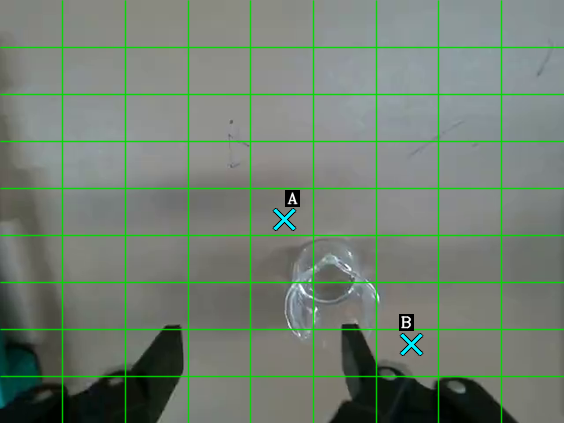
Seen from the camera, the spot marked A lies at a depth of 0.231 meters.
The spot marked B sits 0.243 meters from the camera.
